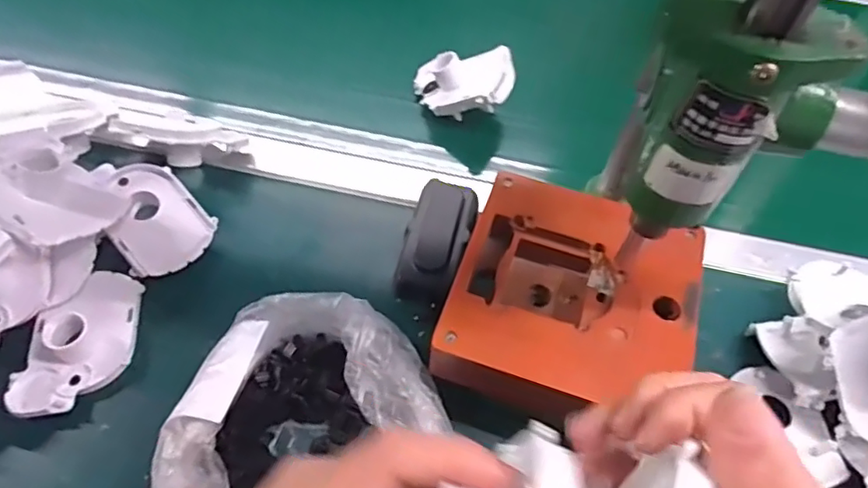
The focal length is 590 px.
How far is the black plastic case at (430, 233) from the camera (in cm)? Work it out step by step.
Endpoints: (457, 185), (411, 300)
True size ≈ 9.8 cm
Apparent size = √((457 - 411)² + (300 - 185)²) = 124 px
Depth = focal length · true size / apparent size = 590 · 9.8 / 124 = 46.6 cm
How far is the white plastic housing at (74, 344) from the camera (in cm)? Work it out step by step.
Endpoints: (114, 272), (49, 414)
True size ≈ 10.6 cm
Apparent size = √((114 - 49)² + (414 - 272)²) = 156 px
Depth = focal length · true size / apparent size = 590 · 10.6 / 156 = 40.1 cm
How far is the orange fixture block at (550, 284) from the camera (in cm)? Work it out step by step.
Endpoints: (453, 280), (695, 357)
True size ≈ 16.8 cm
Apparent size = √((695 - 453)² + (357 - 280)²) = 254 px
Depth = focal length · true size / apparent size = 590 · 16.8 / 254 = 39.0 cm
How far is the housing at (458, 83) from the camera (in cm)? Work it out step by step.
Endpoints: (413, 83), (514, 82)
True size ≈ 9.4 cm
Apparent size = √((514 - 413)² + (83 - 82)²) = 101 px
Depth = focal length · true size / apparent size = 590 · 9.4 / 101 = 54.9 cm
